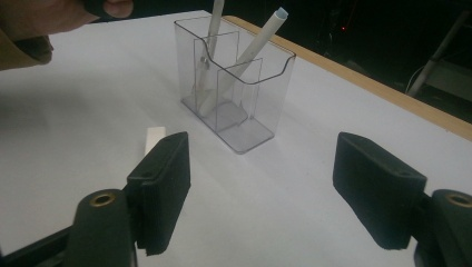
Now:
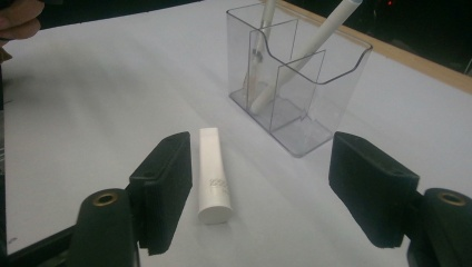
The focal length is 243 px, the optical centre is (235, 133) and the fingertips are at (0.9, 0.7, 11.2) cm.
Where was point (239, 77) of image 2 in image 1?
[189, 83]
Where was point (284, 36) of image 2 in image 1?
[228, 45]
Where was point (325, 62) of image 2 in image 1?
[262, 69]
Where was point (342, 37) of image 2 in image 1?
[274, 46]
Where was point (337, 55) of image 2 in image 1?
[271, 62]
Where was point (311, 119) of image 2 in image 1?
[252, 120]
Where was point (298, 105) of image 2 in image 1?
[241, 107]
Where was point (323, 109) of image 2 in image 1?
[262, 110]
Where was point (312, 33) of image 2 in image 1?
[251, 44]
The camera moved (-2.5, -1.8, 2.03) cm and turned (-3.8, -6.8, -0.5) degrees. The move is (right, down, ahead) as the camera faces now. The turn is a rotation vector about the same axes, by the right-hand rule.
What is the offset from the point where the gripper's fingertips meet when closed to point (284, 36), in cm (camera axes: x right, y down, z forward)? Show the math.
Match in image 1: (228, 45)
Lens distortion: small
With the camera's turn undone = (228, 45) rotated by (3.8, 6.8, 0.5) degrees = (258, 26)
Parallax in x = 258 - 284 = -26 px
Pixels from centre = 258 - 235 = 23 px
Depth = (focal length * move right - pixels from centre * move ahead) / parallax = (243 * (-2.5) - 23 * 2.03) / (-26) = (-607.5 - 46.69) / (-26) = -654.19 / (-26) = 25.2 cm
Right of the camera = (x - centre x) * depth / focal length = (284 - 235) * 25.2 / 243 = 5.1 cm
Down from the camera = (y - centre y) * depth / focal length = (36 - 133) * 25.2 / 243 = -10.1 cm
Offset = (right, down, depth) - fingertips = (5.1, -10.1, 25.2) - (0.9, 0.7, 11.2) = (4.2, -10.8, 14.0) cm
Between the fingers? no
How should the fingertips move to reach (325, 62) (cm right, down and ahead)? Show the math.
Match in image 1: (262, 69)
Lens distortion: small
With the camera's turn undone = (262, 69) rotated by (3.8, 6.8, 0.5) degrees = (293, 50)
Parallax in x = 293 - 325 = -32 px
Pixels from centre = 293 - 235 = 58 px
Depth = (focal length * move right - pixels from centre * move ahead) / parallax = (243 * (-2.5) - 58 * 2.03) / (-32) = (-607.5 - 117.74) / (-32) = -725.24 / (-32) = 22.7 cm
Right of the camera = (x - centre x) * depth / focal length = (325 - 235) * 22.7 / 243 = 8.4 cm
Down from the camera = (y - centre y) * depth / focal length = (62 - 133) * 22.7 / 243 = -6.6 cm
Offset = (right, down, depth) - fingertips = (8.4, -6.6, 22.7) - (0.9, 0.7, 11.2) = (7.5, -7.3, 11.5) cm
Between the fingers? no
